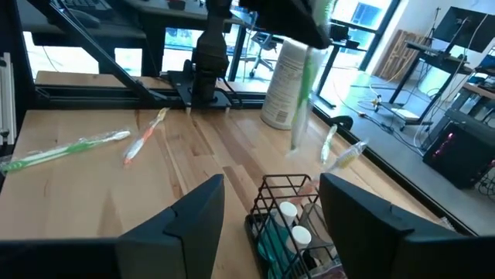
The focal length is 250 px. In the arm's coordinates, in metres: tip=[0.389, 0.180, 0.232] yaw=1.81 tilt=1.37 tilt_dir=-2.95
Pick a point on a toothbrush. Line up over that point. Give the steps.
Toothbrush: at (85, 144)
Spot straight below the gripper: below the image
Offset right in the image ≈ -0.257 m
Offset up in the image ≈ 0.271 m
Image right, in the arm's axes = (cos(yaw), sin(yaw)) = (cos(1.81), sin(1.81)) = (-0.237, 0.972)
Image up, in the arm's axes = (-sin(yaw), cos(yaw)) = (-0.972, -0.237)
Move = offset right · image right + offset up · image up = -0.257 · (-0.237, 0.972) + 0.271 · (-0.972, -0.237) = (-0.203, -0.314) m
New position = tip + move = (0.389, 0.180) + (-0.203, -0.314) = (0.186, -0.134) m
Distance to move = √((-0.203)² + (-0.314)²) = 0.374 m
Lined up before the move (within 0.02 m)? 0.374 ≥ 0.02, so no
